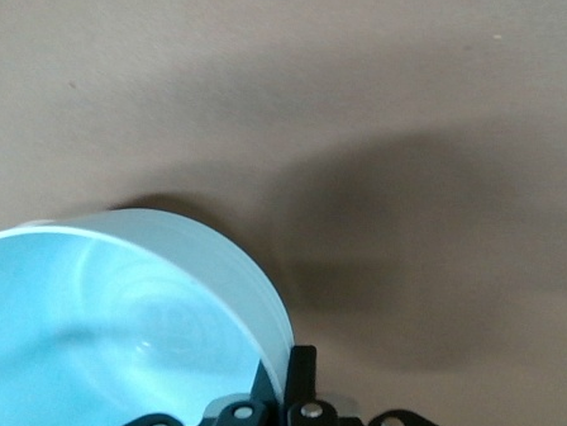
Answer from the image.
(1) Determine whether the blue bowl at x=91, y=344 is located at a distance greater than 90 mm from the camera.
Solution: Yes
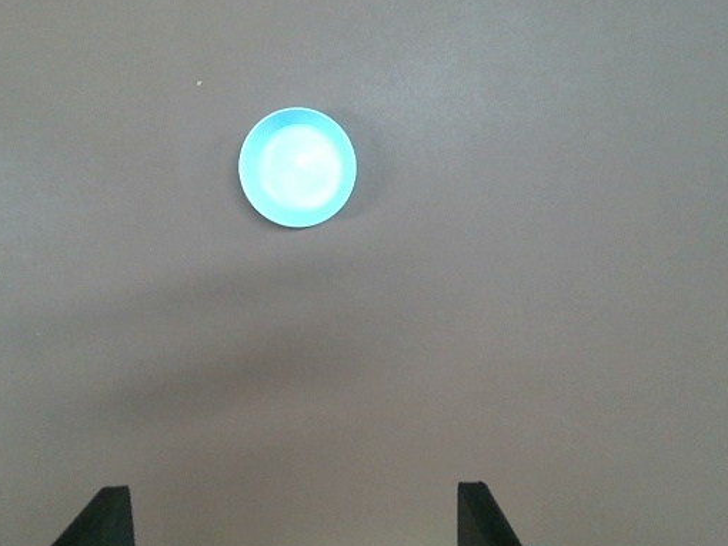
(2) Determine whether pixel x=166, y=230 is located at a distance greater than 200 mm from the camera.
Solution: Yes
